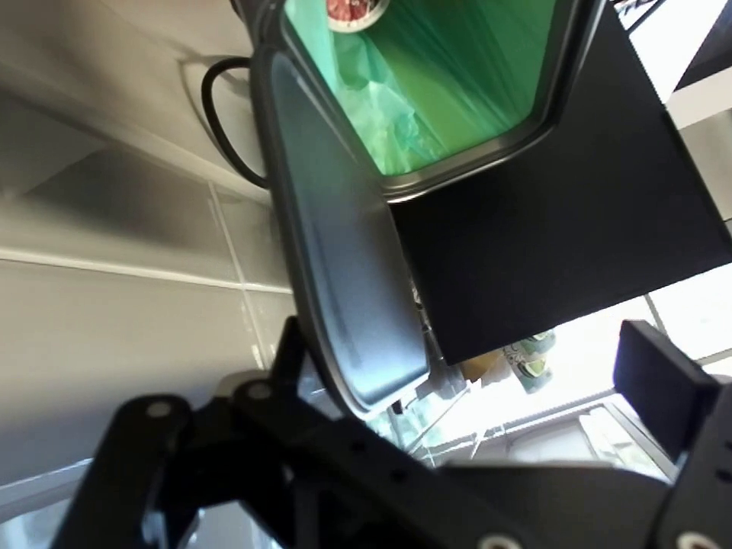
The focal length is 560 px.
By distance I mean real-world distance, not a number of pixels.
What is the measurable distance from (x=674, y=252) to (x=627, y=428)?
1.024m

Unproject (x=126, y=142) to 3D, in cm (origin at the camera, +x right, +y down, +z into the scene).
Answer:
(-16.1, -8.8, 37.3)

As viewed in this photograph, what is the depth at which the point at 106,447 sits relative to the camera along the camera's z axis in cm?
9.6

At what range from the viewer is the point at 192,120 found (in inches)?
17.99

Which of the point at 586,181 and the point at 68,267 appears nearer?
the point at 68,267

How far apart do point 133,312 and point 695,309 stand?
3.882 m

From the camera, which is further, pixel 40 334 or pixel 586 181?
pixel 586 181

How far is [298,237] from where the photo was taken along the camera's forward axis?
141 millimetres

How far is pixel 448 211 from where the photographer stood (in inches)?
18.38

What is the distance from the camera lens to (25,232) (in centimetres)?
26.9

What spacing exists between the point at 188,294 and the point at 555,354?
706 millimetres

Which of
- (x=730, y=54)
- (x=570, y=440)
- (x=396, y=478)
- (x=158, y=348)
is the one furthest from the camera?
(x=730, y=54)

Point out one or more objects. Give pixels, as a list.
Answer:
- lid (353, 282)

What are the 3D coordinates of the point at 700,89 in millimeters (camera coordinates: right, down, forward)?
(2104, -1165, 3569)

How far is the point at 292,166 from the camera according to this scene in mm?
148

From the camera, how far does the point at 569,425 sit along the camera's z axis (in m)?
1.490

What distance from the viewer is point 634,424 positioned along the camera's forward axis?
4.260 feet

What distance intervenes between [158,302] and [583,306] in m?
0.311
